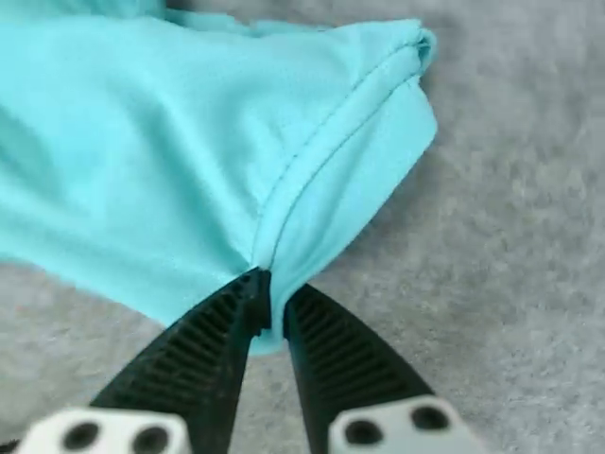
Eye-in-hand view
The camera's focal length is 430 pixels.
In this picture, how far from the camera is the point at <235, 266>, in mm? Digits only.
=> 151
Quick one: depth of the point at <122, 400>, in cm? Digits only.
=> 8.3
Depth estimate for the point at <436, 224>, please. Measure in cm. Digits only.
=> 16.9
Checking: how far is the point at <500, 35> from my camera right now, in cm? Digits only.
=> 14.2
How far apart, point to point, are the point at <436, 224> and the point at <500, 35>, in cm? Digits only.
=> 6.9
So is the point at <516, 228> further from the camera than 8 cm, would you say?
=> yes
